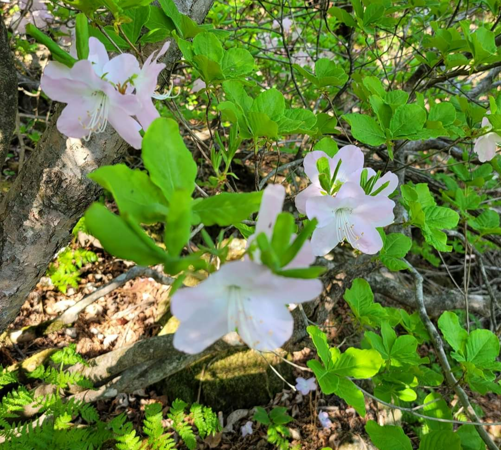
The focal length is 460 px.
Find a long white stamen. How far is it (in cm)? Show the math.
Location: (98, 116)
Opposite edges: (87, 140), (104, 93)
Apparent span = √((104 - 87)² + (140 - 93)²) = 50 px
Actual span ≈ 2.9 cm
Distance = focal length · actual span / apparent span = 460 · 2.9 / 50 = 26.7 cm
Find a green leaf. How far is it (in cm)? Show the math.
Location: (123, 237)
Opposite edges: (86, 212), (161, 262)
Apparent span = √((161 - 86)² + (262 - 212)²) = 90 px
Actual span ≈ 3.6 cm
Distance = focal length · actual span / apparent span = 460 · 3.6 / 90 = 18.4 cm
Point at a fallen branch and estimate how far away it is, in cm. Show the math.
Location: (85, 303)
Opposite edges: (11, 341), (156, 270)
Apparent span = √((156 - 11)² + (341 - 270)²) = 161 px
Actual span ≈ 30.6 cm
Distance = focal length · actual span / apparent span = 460 · 30.6 / 161 = 87.4 cm
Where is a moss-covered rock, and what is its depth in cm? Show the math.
Location: (229, 381)
Opposite edges: (160, 388), (292, 374)
Apparent span = √((292 - 160)² + (388 - 374)²) = 133 px
Actual span ≈ 24.8 cm
Distance = focal length · actual span / apparent span = 460 · 24.8 / 133 = 85.8 cm
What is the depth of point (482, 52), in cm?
41.9
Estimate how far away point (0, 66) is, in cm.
44.8
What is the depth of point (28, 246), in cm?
44.5
